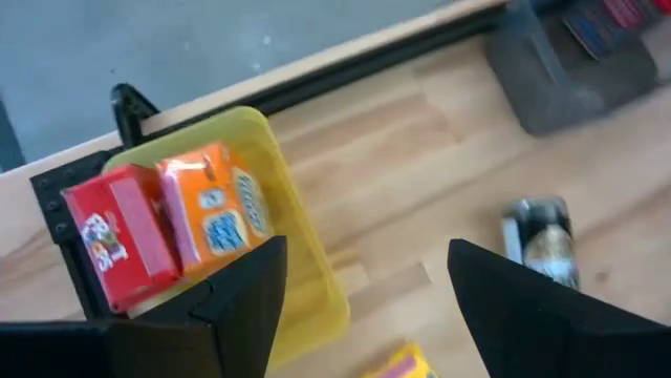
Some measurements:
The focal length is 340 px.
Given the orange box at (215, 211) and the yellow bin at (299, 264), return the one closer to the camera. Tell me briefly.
The orange box, it seems.
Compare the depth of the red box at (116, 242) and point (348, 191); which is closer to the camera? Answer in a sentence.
The closer one is the red box at (116, 242).
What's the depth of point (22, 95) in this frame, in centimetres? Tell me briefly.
Roughly 100.5 cm from the viewpoint.
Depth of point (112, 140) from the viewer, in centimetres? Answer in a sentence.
The depth is 30.0 cm.
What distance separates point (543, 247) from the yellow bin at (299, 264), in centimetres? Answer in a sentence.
It comes to 20.7 cm.
